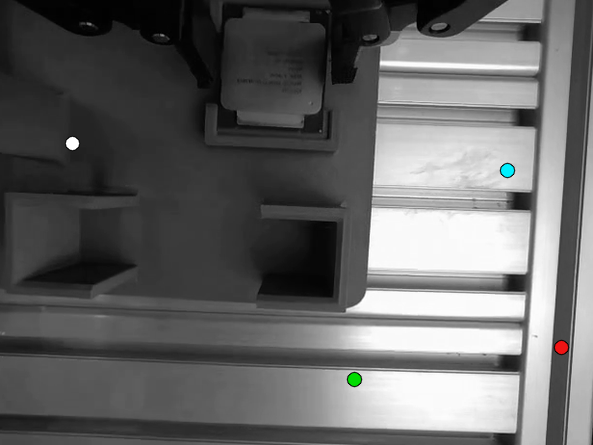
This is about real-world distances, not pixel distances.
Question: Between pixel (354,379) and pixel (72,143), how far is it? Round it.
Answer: Around 7 in

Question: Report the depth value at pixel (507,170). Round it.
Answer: Around 7 in

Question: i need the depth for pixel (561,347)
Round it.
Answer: Around 7 in

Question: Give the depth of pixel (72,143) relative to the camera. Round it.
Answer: Around 7 in

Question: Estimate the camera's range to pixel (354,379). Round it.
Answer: Around 7 in

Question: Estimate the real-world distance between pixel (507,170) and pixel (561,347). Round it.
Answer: Around 4 in

